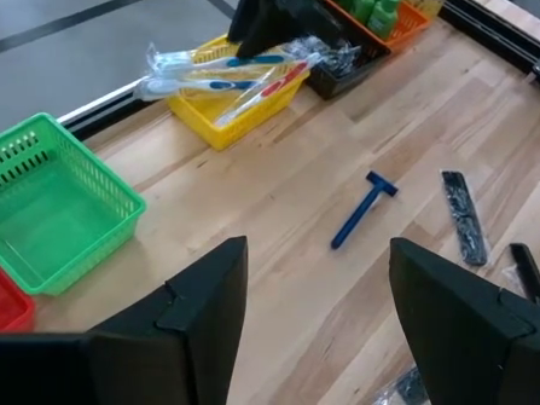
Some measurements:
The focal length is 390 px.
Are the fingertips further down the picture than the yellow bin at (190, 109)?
Yes.

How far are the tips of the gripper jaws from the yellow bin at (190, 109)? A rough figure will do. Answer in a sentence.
The yellow bin at (190, 109) lies roughly 34 cm from the fingertips.

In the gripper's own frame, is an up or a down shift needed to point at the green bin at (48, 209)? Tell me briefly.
Move down.

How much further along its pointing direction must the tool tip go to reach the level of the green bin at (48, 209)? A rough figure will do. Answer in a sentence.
Only counting the approach direction, the green bin at (48, 209) is forward of the fingertip plane by 26 cm.

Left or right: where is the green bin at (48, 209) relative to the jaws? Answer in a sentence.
Horizontally, the green bin at (48, 209) is offset from the gripper to the left.

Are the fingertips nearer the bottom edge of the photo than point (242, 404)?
No.

